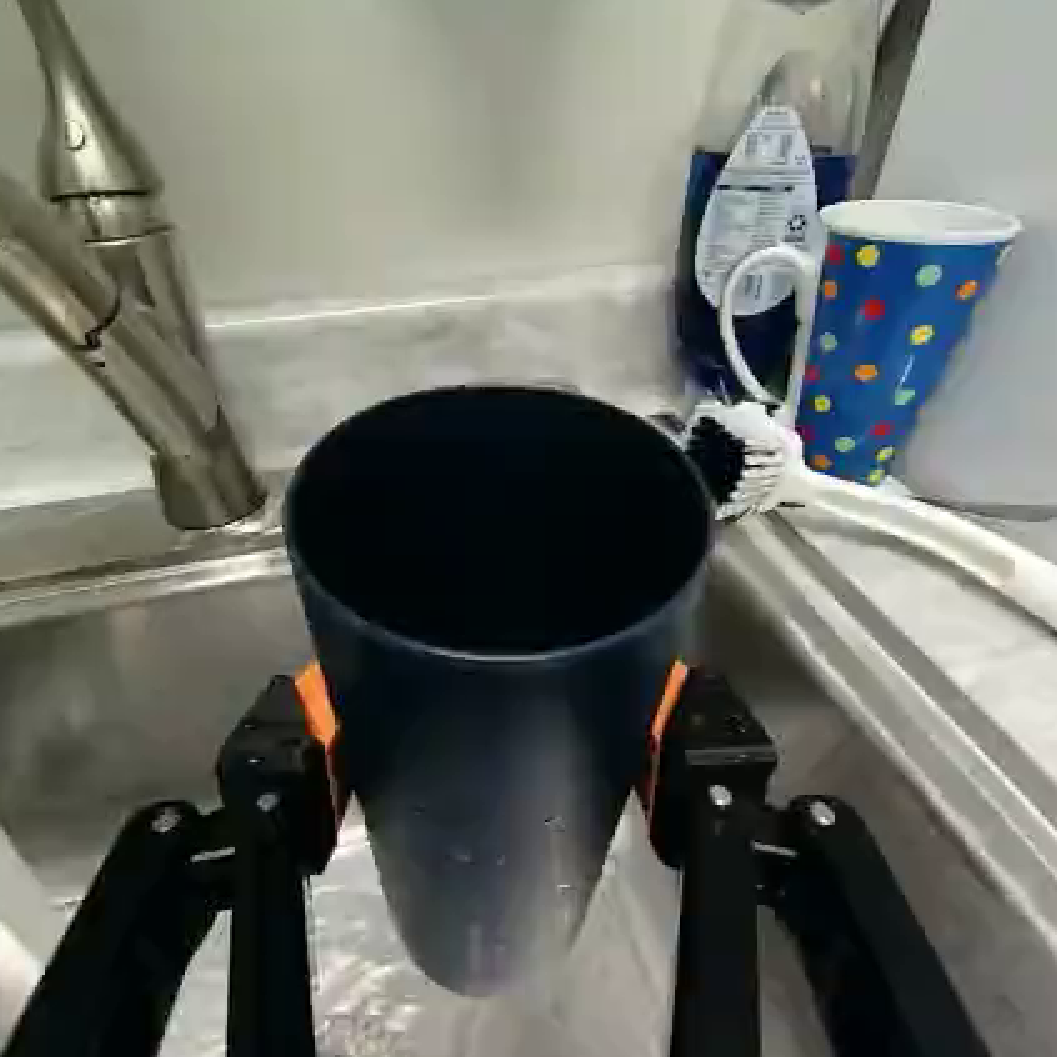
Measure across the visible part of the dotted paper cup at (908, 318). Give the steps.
Real size ≈ 13.3 cm
Edge pixels: (893, 456), (921, 202)
Size in the image = sqrt((921 - 893)^2 + (456 - 202)^2) = 256 px
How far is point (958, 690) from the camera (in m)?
0.246
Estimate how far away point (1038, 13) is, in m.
0.258
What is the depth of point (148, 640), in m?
0.325
